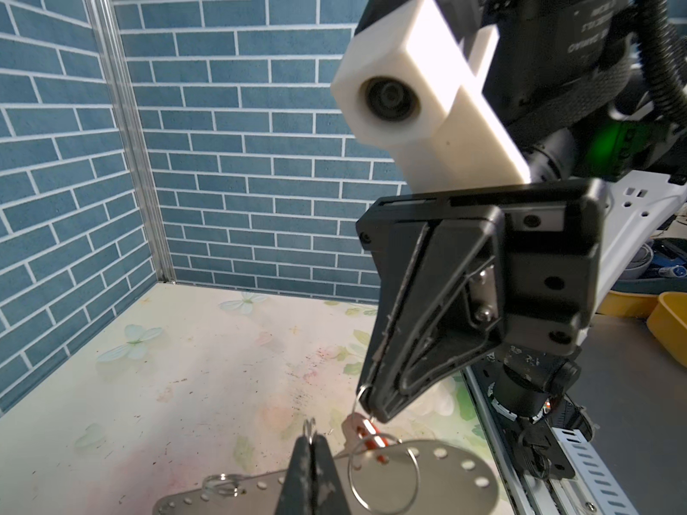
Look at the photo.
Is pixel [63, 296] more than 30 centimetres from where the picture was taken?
Yes.

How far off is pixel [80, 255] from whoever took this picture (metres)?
0.509 metres.

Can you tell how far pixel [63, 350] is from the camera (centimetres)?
The depth is 47.5 centimetres.

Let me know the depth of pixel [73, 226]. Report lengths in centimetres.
I'd say 49.3 centimetres.

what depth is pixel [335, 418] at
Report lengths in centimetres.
Estimated at 42.1 centimetres.

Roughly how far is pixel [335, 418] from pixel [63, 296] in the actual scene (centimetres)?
My estimate is 53.7 centimetres.

